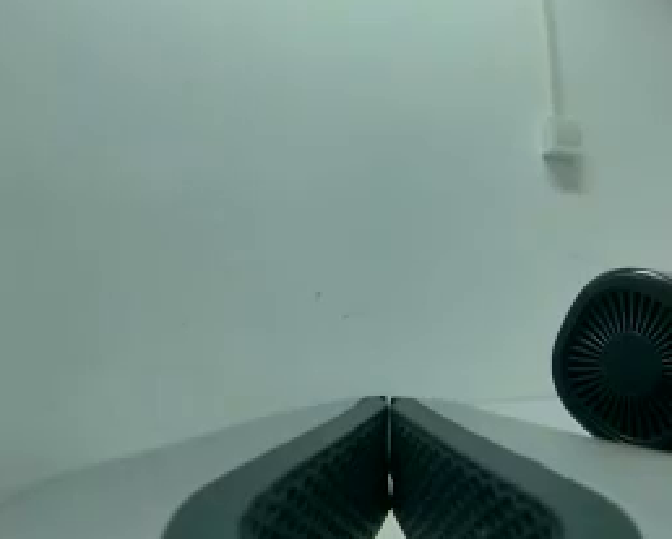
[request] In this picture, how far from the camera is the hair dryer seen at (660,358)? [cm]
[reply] approximately 14.5 cm
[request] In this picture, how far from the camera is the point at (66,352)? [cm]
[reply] approximately 67.5 cm
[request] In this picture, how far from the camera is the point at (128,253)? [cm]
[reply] approximately 68.7 cm
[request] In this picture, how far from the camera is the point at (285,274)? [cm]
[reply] approximately 71.4 cm
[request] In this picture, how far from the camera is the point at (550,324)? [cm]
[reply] approximately 77.4 cm
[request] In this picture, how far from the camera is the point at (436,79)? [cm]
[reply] approximately 74.6 cm
